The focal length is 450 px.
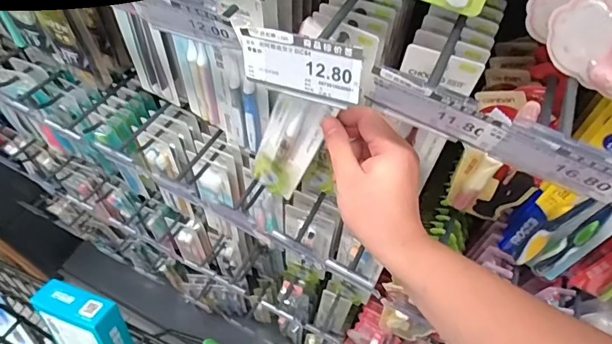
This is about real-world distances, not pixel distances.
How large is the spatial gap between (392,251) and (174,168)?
1.405 feet

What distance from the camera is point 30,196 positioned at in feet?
3.641

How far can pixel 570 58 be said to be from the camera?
11.44 inches

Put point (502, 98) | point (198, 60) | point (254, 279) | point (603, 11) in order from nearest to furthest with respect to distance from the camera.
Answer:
1. point (603, 11)
2. point (502, 98)
3. point (198, 60)
4. point (254, 279)

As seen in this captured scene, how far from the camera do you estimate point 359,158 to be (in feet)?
1.367

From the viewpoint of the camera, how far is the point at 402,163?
1.215 feet

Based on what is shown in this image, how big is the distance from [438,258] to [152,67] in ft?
1.352

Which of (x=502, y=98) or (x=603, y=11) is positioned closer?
(x=603, y=11)

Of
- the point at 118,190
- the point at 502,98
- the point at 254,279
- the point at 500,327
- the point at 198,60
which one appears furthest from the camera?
the point at 254,279

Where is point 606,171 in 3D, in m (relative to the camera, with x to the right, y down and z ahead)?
(0.169, 0.000, 0.251)

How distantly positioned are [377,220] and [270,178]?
0.170 meters

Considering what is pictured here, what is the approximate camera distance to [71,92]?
0.697 meters

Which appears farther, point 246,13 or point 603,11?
point 246,13

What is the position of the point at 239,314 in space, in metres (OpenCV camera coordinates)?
(-0.176, 0.381, 1.194)

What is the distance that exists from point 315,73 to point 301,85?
0.051ft

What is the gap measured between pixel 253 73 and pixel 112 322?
0.427 meters

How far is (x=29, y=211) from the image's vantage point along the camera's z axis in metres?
1.107

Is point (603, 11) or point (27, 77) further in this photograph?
point (27, 77)

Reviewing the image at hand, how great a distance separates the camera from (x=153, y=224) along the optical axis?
0.905 m

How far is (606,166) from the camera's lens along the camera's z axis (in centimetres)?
24.9

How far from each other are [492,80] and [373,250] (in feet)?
0.659

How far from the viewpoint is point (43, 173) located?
1.033m

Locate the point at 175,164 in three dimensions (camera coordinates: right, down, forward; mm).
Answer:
(-199, -12, 687)
